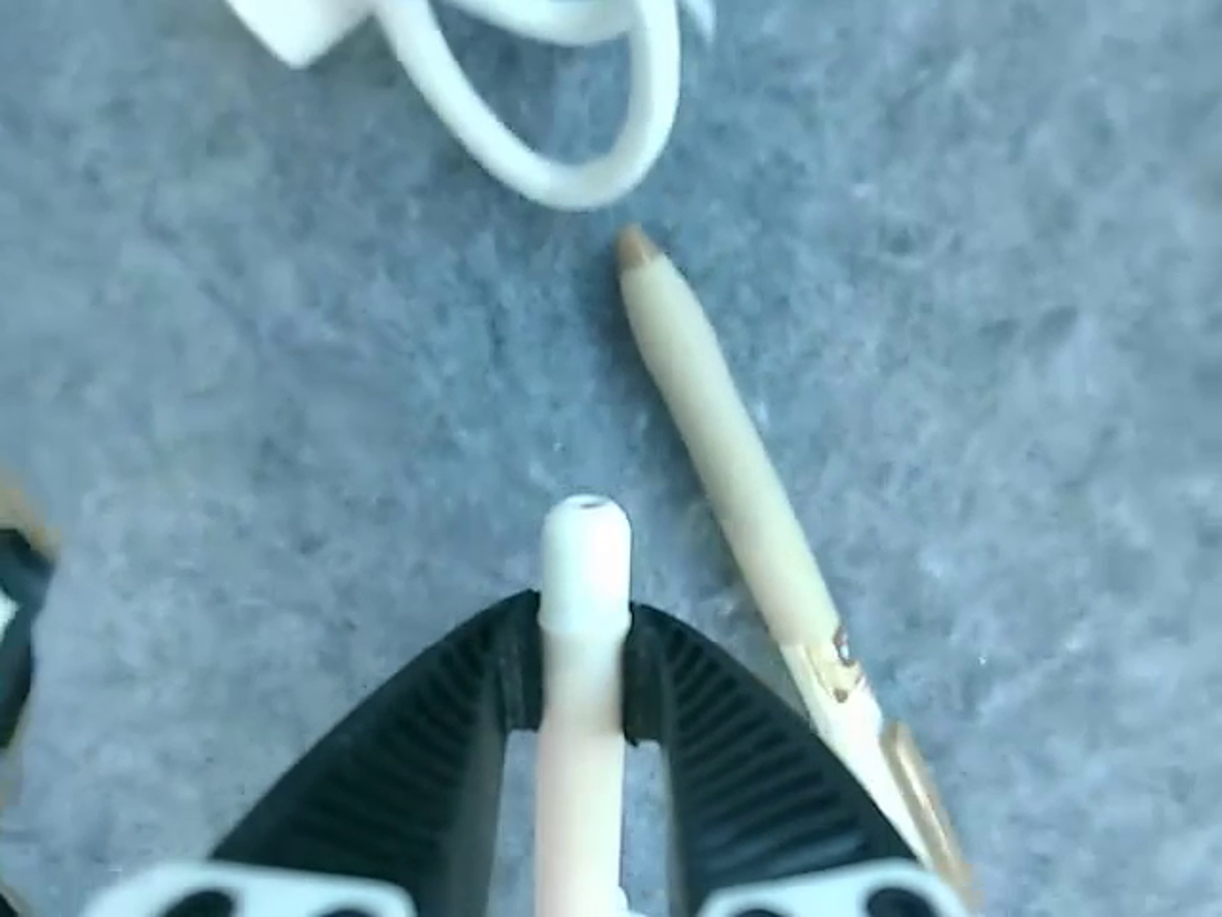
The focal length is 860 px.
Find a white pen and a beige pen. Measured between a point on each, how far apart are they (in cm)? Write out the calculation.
White pen: at (581, 556), depth ≈ 11.7 cm
Beige pen: at (753, 516), depth ≈ 13.2 cm
Offset across the image ≈ 2.6 cm
Depth offset = 13.2 - 11.7 = 1.5 cm
Distance = sqrt(offset across the image^2 + depth offset^2) = sqrt(2.6^2 + 1.5^2) = 3.0 cm
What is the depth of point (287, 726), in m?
0.14
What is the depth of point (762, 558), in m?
0.13
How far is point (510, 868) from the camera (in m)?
0.15
